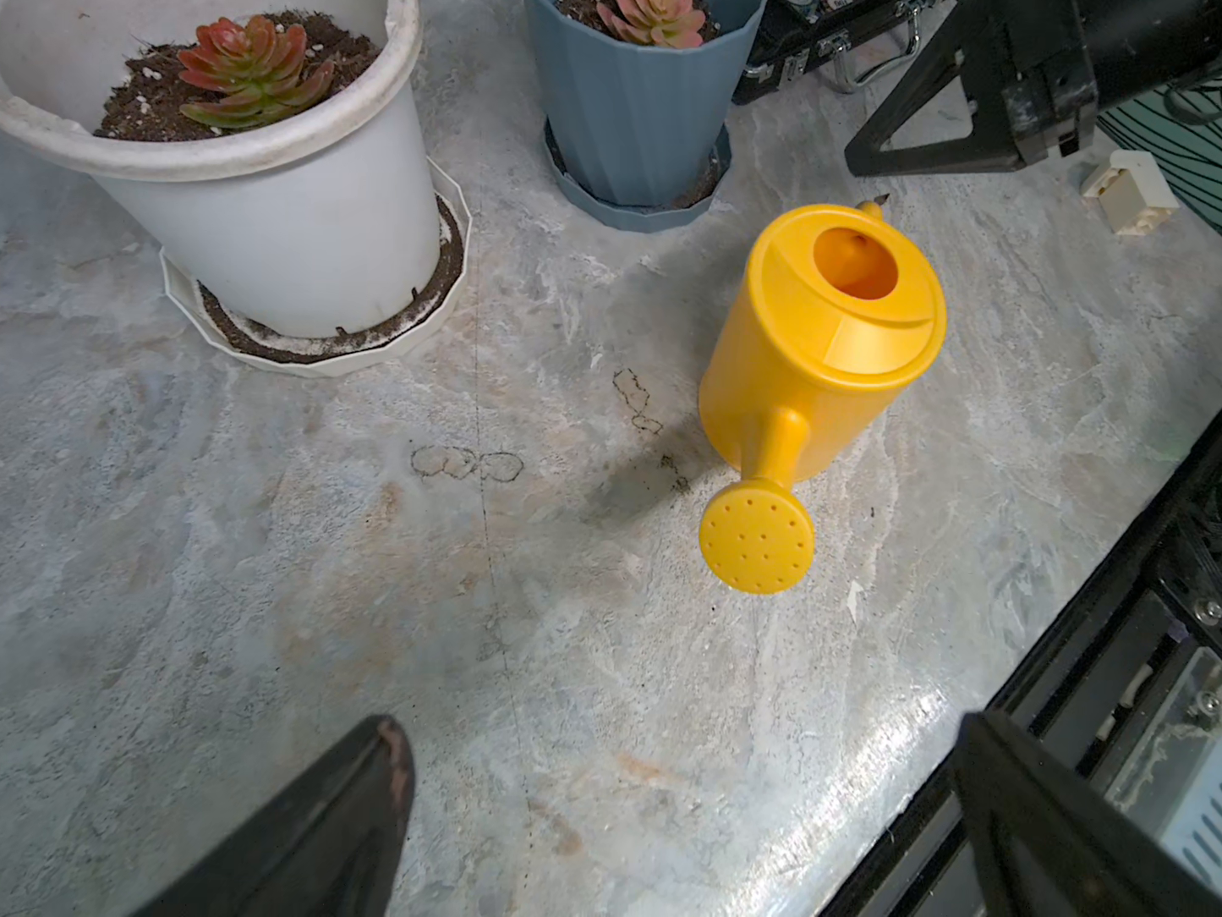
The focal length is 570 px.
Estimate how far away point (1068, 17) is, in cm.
21.3
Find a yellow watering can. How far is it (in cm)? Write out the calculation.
Location: (838, 319)
Endpoints: (699, 543), (890, 225)
Span in the image = sqrt((890 - 699)^2 + (543 - 225)^2) = 371 px
Real span ≈ 15.5 cm
Depth = focal length * real span / span in the image = 570 * 15.5 / 371 = 23.8 cm
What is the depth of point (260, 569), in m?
0.284
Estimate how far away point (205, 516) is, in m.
0.290
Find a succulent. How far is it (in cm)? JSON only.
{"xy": [246, 62], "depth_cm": 25.6}
